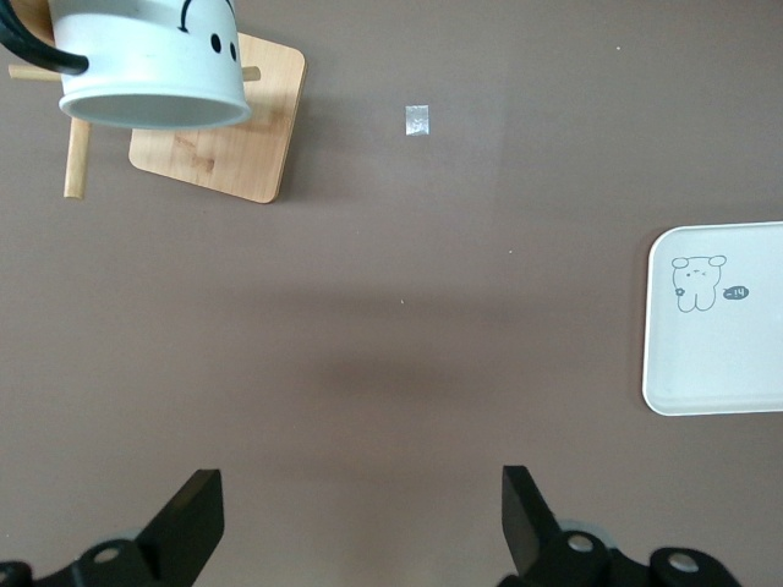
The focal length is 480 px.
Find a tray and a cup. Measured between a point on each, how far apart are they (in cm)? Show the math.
Tray: at (713, 333), depth ≈ 53.4 cm
Cup: at (142, 64), depth ≈ 21.8 cm
Gap across the image ≈ 50.1 cm
Depth gap = 53.4 - 21.8 = 31.6 cm
Distance = sqrt(gap across the image^2 + depth gap^2) = sqrt(50.1^2 + 31.6^2) = 59.2 cm
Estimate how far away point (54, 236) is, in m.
0.527
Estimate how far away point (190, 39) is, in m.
0.226
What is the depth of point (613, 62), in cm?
48.2
